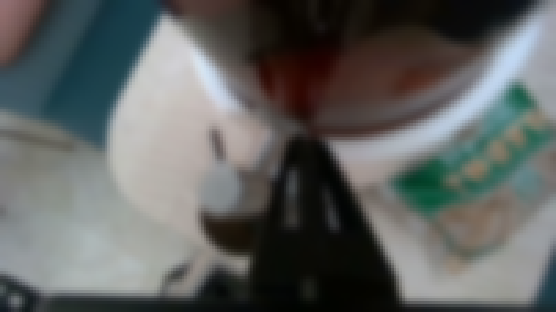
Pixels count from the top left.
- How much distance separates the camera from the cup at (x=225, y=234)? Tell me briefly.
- The camera depth at the cup at (x=225, y=234) is 24.7 centimetres.
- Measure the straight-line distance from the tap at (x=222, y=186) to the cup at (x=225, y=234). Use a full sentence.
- Taking depth into account, the tap at (x=222, y=186) and the cup at (x=225, y=234) are 12.9 centimetres apart.
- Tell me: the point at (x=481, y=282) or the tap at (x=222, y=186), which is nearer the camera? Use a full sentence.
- In the depth comparison of the point at (x=481, y=282) and the tap at (x=222, y=186), the closer one is the tap at (x=222, y=186).
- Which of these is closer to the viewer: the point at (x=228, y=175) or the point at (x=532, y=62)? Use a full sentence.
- Comparing the point at (x=228, y=175) and the point at (x=532, y=62), the smaller distance from the camera belongs to the point at (x=228, y=175).
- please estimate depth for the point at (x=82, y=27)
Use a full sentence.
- In this image, the depth of the point at (x=82, y=27) is roughly 95.4 centimetres.
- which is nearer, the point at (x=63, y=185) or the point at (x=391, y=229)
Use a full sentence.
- For the point at (x=63, y=185) versus the point at (x=391, y=229), closer to the camera is the point at (x=391, y=229).
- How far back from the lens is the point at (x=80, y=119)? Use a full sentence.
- In camera coordinates, the point at (x=80, y=119) has a depth of 88.7 centimetres.
